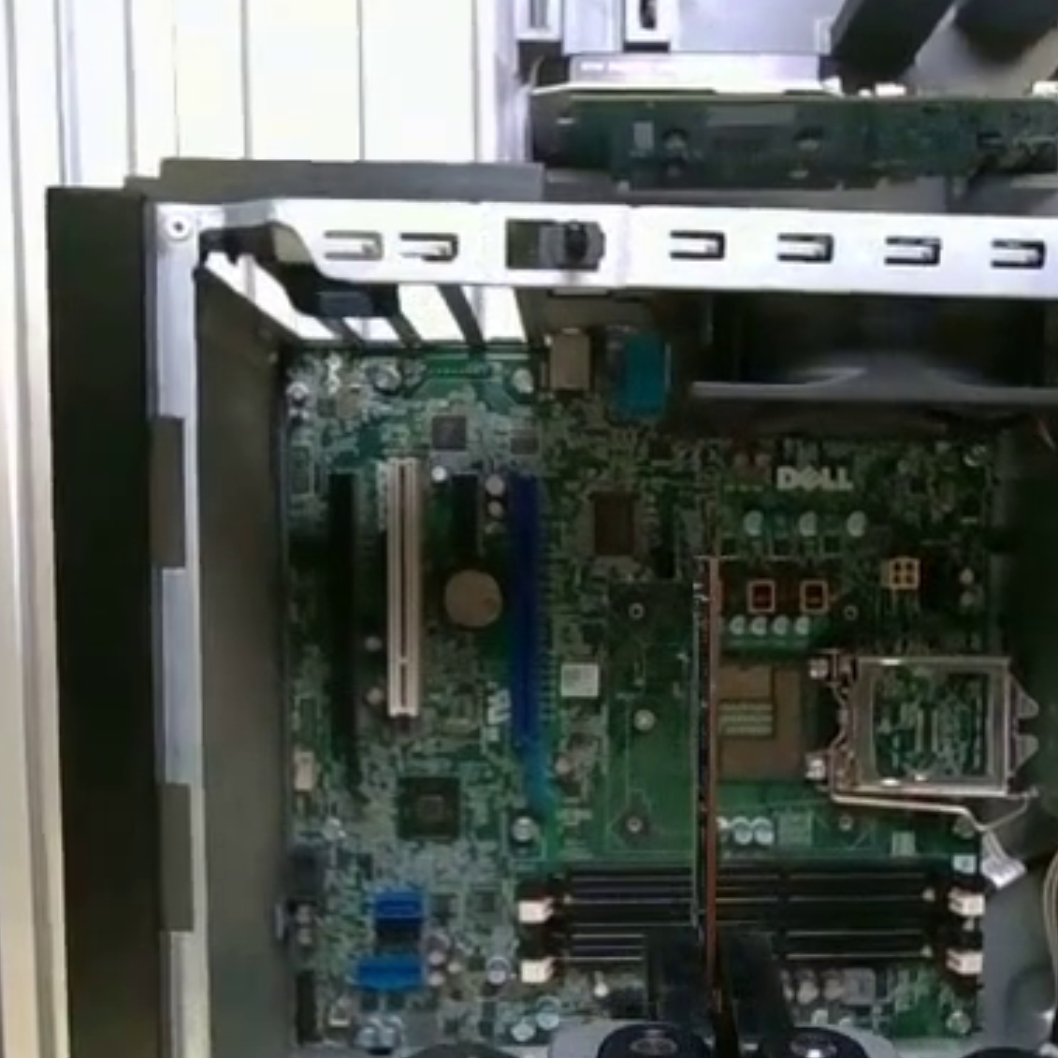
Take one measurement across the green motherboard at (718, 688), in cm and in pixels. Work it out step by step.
True span ~ 24.5 cm
Opposite edges: (289, 702), (1010, 680)
Span in the image = sqrt((1010 - 289)**2 + (702 - 680)**2) = 721 px
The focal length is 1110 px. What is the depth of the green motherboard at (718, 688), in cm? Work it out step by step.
Distance = focal length * true span / span in the image = 1110 * 24.5 / 721 = 37.7 cm
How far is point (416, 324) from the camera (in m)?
0.346
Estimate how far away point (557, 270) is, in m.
0.224
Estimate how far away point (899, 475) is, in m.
0.388
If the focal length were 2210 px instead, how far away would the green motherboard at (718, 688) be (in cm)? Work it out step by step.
Distance = focal length * true span / span in the image = 2210 * 24.5 / 721 = 75.1 cm
